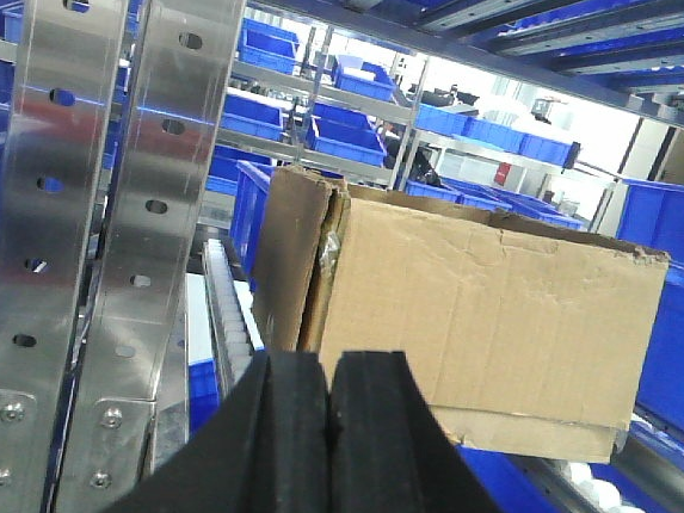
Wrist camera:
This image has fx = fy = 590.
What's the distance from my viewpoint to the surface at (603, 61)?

Roughly 98.6 cm

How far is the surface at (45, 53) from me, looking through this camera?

Roughly 28.9 cm

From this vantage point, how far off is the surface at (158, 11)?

Roughly 29.8 cm

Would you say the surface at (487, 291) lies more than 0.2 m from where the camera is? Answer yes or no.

Yes

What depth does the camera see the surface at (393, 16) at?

Roughly 96.5 cm

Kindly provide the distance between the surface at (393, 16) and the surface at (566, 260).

Roughly 63.4 cm

